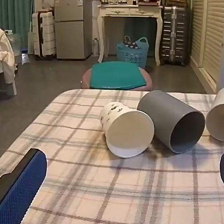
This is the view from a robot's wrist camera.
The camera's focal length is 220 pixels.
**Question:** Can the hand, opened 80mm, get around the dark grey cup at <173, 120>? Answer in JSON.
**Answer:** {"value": true}

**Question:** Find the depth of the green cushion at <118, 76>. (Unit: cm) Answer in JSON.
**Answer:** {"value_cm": 77.5}

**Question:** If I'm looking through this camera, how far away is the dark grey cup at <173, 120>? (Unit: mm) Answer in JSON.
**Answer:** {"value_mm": 296}

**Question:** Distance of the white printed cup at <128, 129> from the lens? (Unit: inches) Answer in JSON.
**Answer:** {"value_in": 11.7}

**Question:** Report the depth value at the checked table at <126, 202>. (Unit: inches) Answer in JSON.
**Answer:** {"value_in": 9.0}

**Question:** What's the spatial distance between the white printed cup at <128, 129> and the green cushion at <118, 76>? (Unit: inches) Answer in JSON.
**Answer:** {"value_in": 19.3}

